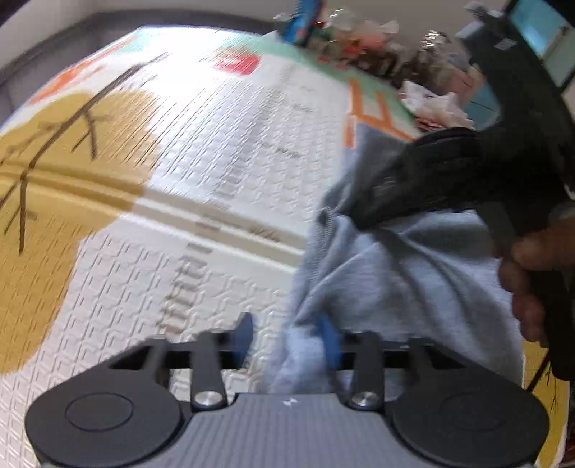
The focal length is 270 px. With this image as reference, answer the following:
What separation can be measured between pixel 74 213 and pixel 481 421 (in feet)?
0.96

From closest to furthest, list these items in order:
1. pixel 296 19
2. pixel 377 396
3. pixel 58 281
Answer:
1. pixel 377 396
2. pixel 58 281
3. pixel 296 19

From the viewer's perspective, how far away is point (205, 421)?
0.05m

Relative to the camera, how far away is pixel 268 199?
25.6cm

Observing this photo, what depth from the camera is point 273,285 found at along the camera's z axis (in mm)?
212

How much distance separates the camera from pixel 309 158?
305 millimetres

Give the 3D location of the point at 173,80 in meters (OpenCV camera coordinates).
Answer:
(-0.180, -0.262, 0.329)

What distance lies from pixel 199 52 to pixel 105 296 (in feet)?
1.66

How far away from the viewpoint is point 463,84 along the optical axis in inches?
23.72

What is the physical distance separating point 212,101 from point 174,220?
0.676ft

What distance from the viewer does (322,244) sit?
242 mm

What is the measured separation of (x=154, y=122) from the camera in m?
0.27

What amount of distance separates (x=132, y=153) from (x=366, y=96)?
485mm

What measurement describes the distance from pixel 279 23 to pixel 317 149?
56.1cm

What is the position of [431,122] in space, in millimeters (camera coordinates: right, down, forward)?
(307, -275, 479)

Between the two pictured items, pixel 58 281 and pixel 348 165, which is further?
pixel 348 165

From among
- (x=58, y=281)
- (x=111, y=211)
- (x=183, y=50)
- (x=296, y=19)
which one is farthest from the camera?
(x=296, y=19)

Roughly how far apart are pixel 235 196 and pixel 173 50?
44.0 cm

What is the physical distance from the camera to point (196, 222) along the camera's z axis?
22.1 cm

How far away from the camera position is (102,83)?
29.8 cm

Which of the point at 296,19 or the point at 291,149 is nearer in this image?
the point at 291,149

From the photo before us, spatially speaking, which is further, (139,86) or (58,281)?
(139,86)

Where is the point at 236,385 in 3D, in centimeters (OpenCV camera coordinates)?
(-3.6, 9.1, 16.4)
